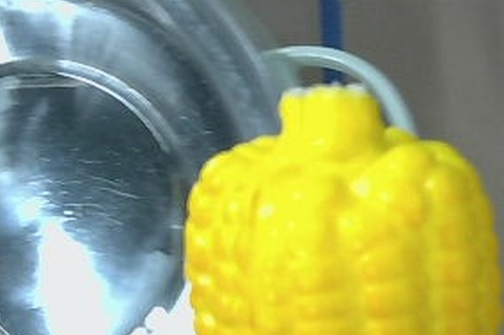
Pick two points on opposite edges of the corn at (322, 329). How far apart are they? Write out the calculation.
True size ≈ 4.7 cm
Edges: (197, 329), (497, 329)
Size in the image = 497 − 197 = 300 px
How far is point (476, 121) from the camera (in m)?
0.372
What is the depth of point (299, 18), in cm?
37.6
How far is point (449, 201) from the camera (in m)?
0.120
